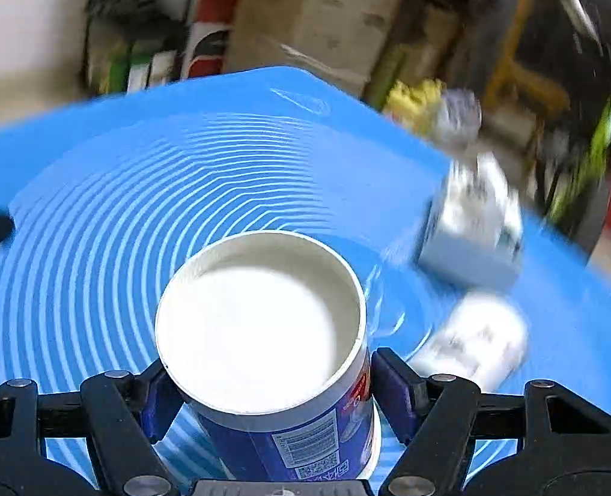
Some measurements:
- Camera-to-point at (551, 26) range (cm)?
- Approximately 240.2 centimeters
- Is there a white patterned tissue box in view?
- Yes
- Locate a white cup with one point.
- (476, 343)
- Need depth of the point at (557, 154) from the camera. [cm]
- Approximately 113.1 centimeters
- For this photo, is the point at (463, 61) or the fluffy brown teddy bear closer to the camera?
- No fluffy brown teddy bear in view
